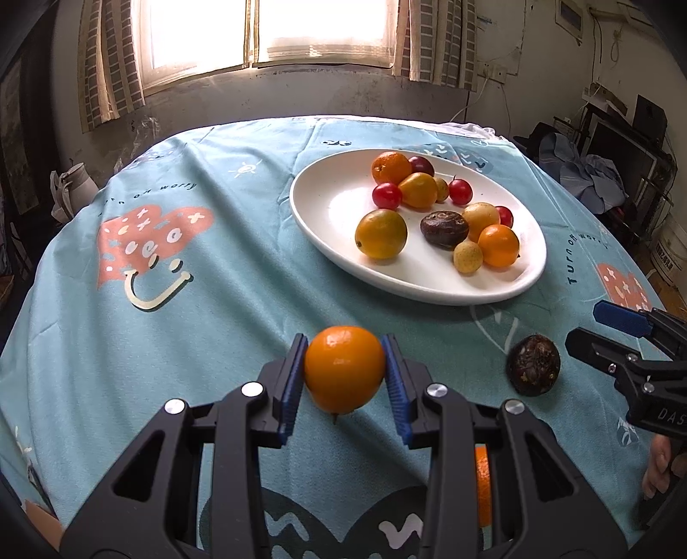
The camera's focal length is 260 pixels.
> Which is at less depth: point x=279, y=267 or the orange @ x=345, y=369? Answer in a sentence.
That would be the orange @ x=345, y=369.
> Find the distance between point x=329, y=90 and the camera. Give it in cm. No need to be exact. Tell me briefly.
Looks like 86 cm.
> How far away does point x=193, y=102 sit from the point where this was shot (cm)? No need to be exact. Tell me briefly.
Close to 77 cm.
